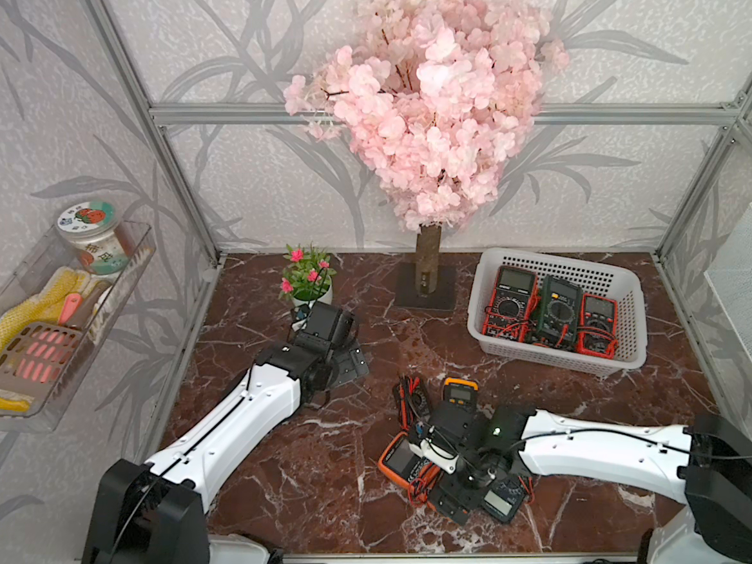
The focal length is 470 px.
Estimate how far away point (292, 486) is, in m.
0.861
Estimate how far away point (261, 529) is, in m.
0.814
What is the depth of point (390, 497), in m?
0.850
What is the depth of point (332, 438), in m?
0.917
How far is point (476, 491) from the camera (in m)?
0.714
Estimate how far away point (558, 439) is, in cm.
54.3
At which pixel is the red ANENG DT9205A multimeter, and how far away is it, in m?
(511, 312), 1.003 m
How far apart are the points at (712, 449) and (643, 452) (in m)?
0.077
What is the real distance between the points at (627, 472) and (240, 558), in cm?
46.9
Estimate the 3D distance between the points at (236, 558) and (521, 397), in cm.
59.8
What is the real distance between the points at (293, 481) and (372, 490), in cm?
14.6
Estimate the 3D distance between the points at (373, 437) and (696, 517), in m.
0.593
